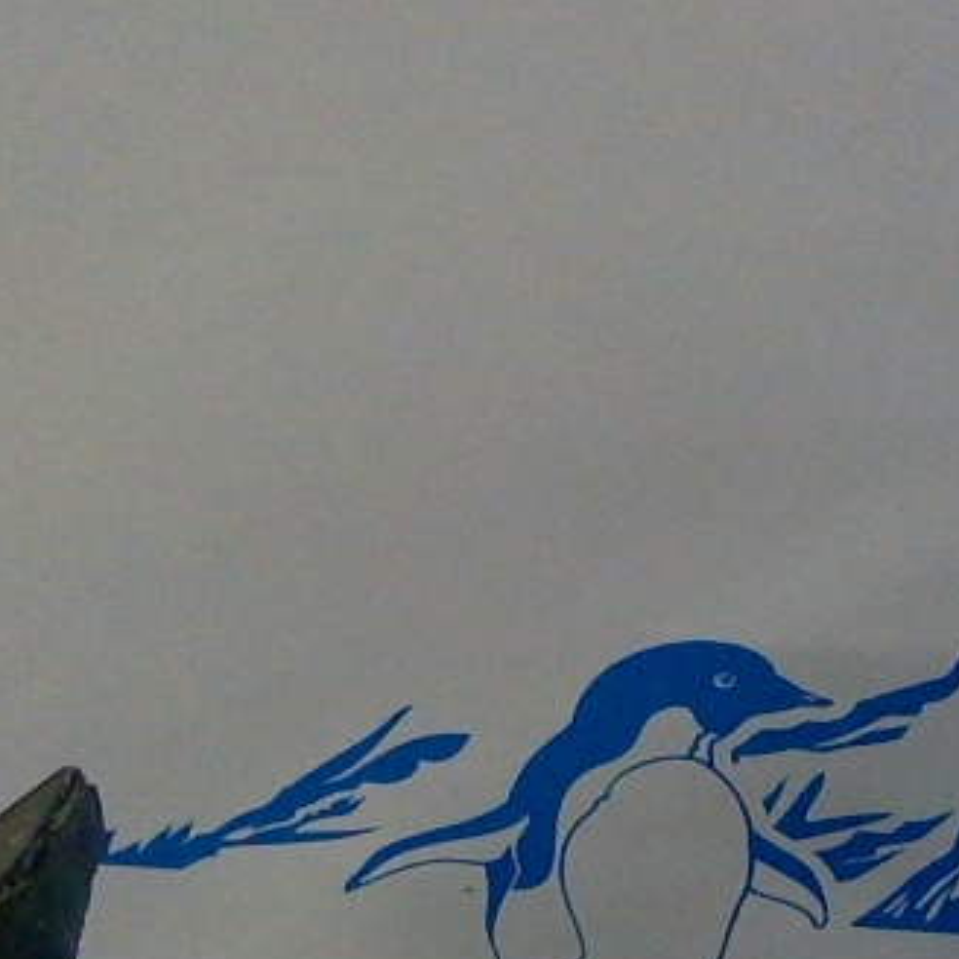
**Could you tell me the side and height adjustment to line the gripper up with the penguin graphic? No need to be exact.**
right: 3 centimeters; down: 11 centimeters

**After going 20 centimeters forward, am I still short of the penguin graphic? Return a boolean.**
false

